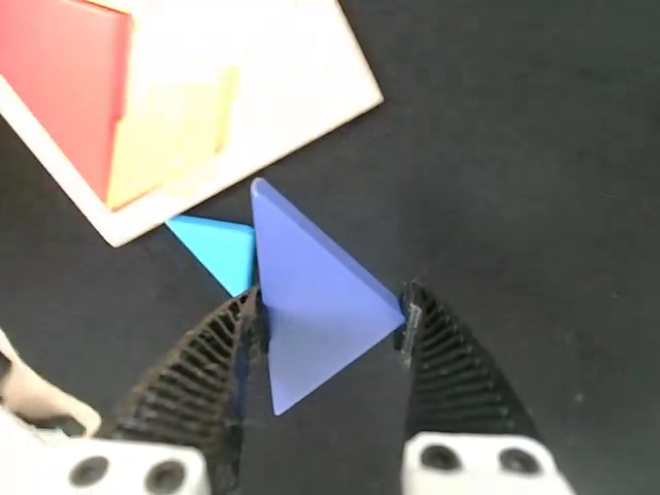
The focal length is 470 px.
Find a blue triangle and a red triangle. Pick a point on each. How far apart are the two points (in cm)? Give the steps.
Blue triangle: at (223, 244), depth ≈ 18.3 cm
Red triangle: at (63, 46), depth ≈ 15.3 cm
Gap in the image plane ≈ 7.9 cm
Depth gap = 18.3 - 15.3 = 3.0 cm
Total distance = sqrt(gap in the image plane^2 + depth gap^2) = sqrt(7.9^2 + 3.0^2) = 8.5 cm
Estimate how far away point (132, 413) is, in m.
0.085
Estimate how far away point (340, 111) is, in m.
0.165
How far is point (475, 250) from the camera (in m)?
0.194
